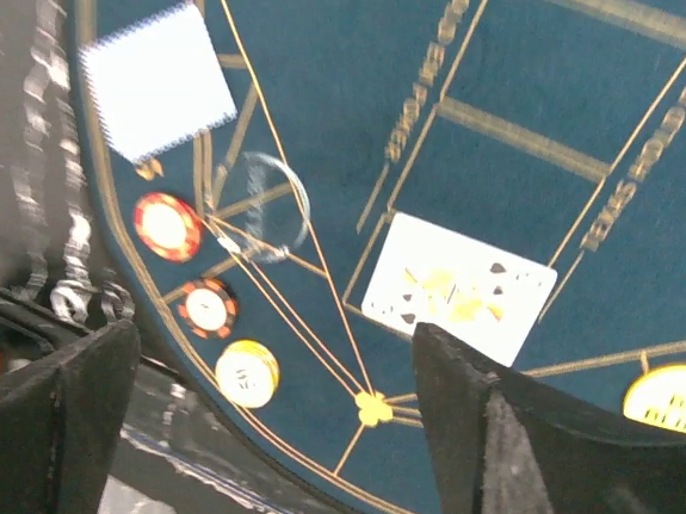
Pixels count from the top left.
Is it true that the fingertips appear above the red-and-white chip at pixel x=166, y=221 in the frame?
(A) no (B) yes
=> (A) no
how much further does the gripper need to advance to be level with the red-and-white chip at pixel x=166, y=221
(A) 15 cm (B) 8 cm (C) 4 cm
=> (A) 15 cm
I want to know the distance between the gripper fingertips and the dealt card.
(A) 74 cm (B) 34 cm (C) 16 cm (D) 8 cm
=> (C) 16 cm
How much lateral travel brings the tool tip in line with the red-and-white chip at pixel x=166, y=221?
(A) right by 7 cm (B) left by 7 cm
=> (B) left by 7 cm
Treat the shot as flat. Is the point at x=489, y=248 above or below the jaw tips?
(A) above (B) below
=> (A) above
